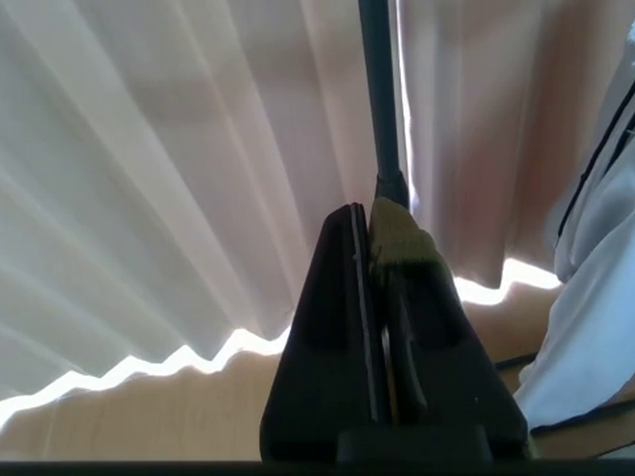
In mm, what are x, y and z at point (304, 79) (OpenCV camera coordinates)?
(-15, -204, 552)

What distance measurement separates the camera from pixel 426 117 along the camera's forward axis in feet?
2.146

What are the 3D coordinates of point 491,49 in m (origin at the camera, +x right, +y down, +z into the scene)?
(0.246, -0.267, 0.591)

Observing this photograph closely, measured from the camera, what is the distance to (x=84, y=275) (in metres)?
0.789

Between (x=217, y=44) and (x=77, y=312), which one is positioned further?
(x=77, y=312)

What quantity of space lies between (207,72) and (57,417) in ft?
3.531

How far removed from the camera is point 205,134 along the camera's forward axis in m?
0.595

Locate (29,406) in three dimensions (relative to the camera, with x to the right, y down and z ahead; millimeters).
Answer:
(-770, 453, 1163)

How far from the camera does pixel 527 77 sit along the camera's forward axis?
0.642 metres

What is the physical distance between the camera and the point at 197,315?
95.4 centimetres

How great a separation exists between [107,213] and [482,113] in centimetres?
61.9

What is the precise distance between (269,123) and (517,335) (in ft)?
2.763

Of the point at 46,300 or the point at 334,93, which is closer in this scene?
the point at 334,93

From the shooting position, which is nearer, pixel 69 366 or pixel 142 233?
pixel 142 233

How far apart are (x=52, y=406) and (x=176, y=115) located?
1012 mm

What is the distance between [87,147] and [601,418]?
3.659 feet

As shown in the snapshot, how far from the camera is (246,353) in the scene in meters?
1.128

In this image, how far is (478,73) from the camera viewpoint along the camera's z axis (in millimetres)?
621

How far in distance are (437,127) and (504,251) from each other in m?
0.500

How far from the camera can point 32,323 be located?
2.897 feet

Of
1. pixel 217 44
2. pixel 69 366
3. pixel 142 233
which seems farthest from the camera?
pixel 69 366

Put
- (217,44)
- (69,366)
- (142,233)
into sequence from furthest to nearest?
(69,366)
(142,233)
(217,44)

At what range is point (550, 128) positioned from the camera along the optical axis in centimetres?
72.8
